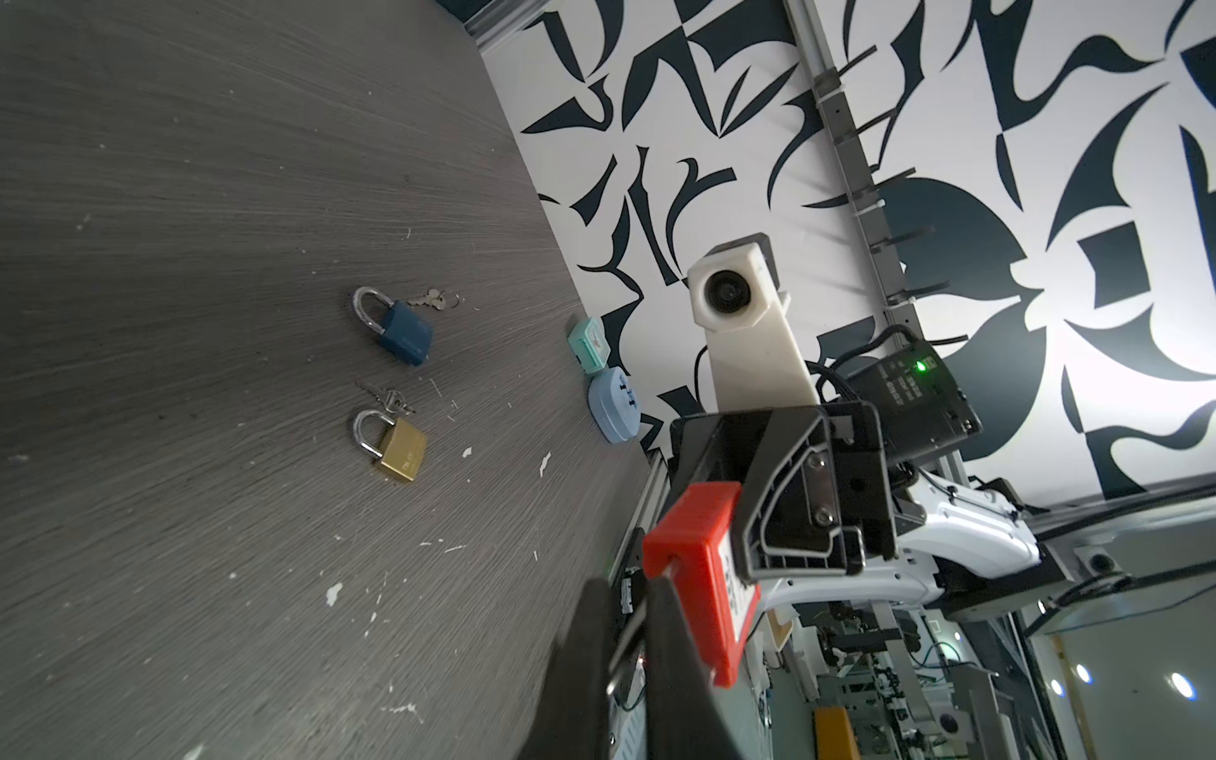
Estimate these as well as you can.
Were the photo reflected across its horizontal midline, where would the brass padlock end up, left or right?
Left.
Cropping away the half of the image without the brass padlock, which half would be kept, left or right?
Left.
